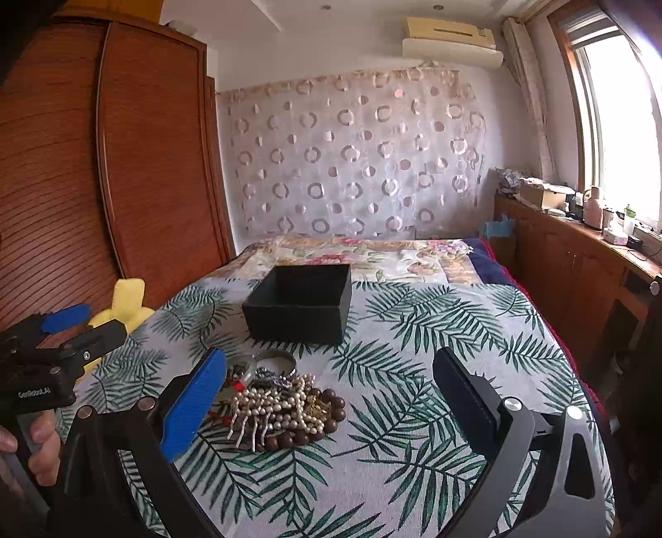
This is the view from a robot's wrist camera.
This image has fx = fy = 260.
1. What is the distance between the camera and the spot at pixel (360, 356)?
Close to 293mm.
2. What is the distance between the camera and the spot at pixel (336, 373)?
Close to 270mm.
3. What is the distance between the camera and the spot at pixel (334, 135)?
Close to 1900mm.
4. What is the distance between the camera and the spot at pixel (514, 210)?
Close to 1526mm.
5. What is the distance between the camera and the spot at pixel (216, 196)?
Close to 1347mm.
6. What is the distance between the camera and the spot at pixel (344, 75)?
Close to 1644mm.
